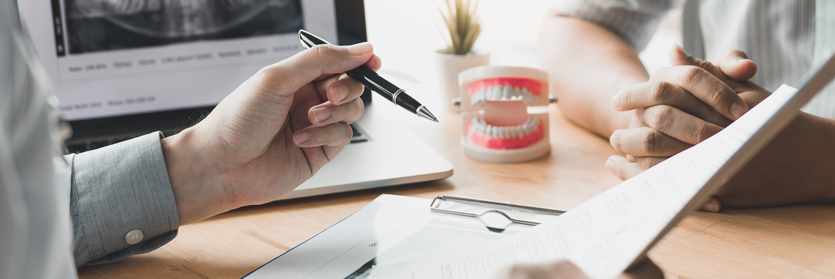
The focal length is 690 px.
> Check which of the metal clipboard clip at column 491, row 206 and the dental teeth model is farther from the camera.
The dental teeth model.
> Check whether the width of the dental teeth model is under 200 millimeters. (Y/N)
Y.
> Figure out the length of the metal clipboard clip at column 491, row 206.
99 millimeters.
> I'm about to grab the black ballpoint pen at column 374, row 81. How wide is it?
11 millimeters.
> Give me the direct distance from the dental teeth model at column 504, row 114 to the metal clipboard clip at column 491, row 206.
175 millimeters.
